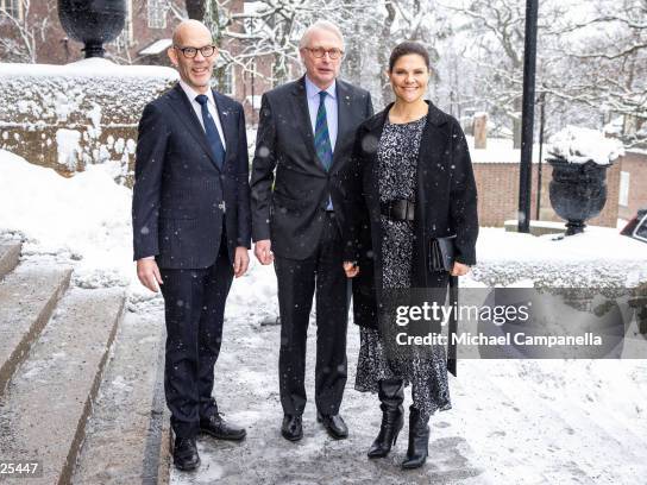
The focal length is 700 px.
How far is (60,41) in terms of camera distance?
103 ft

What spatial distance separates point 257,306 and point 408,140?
3.19m

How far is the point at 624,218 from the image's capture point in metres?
34.1

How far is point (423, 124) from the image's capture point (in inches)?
134

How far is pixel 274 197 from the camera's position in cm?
377

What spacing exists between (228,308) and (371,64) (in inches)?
1050

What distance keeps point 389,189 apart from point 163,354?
227 centimetres

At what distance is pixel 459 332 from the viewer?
6.08 m

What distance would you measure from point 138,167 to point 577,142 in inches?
208

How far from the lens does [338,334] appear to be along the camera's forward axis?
3.87 m

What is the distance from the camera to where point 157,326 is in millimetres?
5276

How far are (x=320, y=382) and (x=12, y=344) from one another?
5.71 ft

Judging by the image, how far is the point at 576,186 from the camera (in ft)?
23.1

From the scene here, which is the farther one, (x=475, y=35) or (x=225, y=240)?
(x=475, y=35)

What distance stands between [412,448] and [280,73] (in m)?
15.8

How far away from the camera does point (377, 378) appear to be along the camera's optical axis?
3.67 metres

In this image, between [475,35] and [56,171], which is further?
[475,35]

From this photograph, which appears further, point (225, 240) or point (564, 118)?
point (564, 118)

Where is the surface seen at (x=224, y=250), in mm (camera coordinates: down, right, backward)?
(39, -504, -3526)

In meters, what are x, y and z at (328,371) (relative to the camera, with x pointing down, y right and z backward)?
(0.72, 0.03, -3.87)

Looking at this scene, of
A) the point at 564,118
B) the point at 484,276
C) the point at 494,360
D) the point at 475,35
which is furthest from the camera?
the point at 564,118

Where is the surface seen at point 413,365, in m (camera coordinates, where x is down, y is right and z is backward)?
(0.63, 0.46, -3.59)

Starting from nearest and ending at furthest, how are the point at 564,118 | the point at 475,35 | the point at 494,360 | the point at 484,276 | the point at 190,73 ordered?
1. the point at 190,73
2. the point at 494,360
3. the point at 484,276
4. the point at 475,35
5. the point at 564,118
